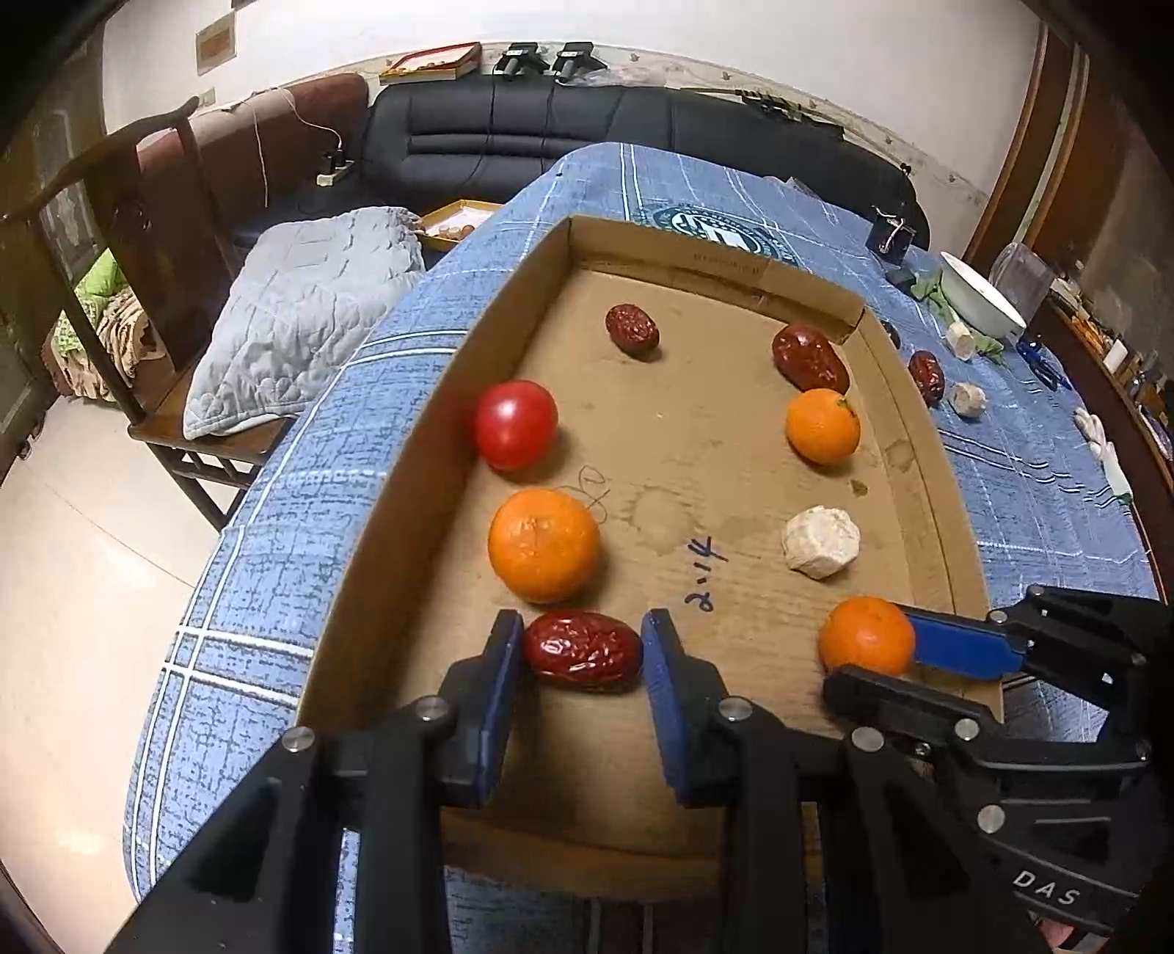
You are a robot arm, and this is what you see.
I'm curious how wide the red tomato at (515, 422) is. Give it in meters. 0.028 meters
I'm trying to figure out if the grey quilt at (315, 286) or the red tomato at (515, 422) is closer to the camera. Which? the red tomato
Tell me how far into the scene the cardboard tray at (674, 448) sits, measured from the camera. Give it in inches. 6.9 inches
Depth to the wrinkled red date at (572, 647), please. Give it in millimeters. 109 millimeters
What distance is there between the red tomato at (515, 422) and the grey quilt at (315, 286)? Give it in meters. 0.605 meters
